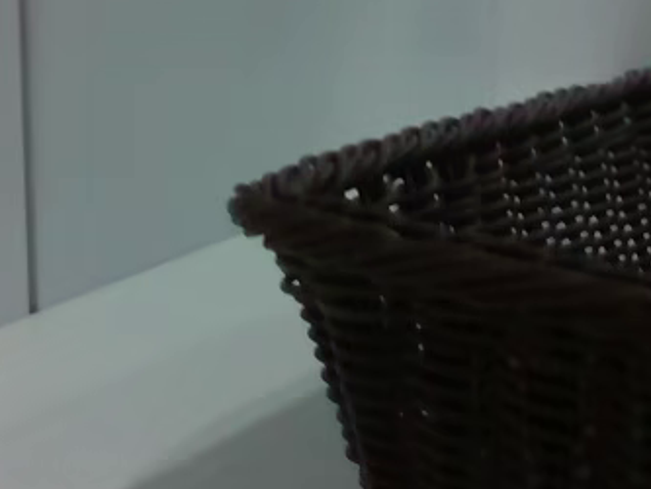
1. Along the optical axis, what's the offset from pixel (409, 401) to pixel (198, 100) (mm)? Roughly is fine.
Roughly 261 mm.
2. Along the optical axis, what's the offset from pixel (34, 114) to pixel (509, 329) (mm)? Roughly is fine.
Roughly -216 mm.
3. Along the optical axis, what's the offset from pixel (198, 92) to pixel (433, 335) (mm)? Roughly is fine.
Roughly -280 mm.
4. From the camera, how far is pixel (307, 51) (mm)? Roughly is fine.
Roughly 677 mm.
